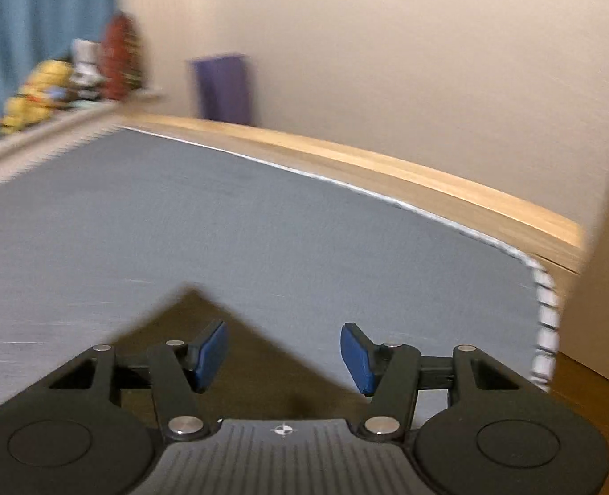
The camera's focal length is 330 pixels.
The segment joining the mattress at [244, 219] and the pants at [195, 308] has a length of 18 cm.
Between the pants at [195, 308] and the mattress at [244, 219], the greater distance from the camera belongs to the mattress.
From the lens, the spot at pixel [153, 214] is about 52 cm away.
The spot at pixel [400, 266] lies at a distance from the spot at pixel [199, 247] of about 26 cm.
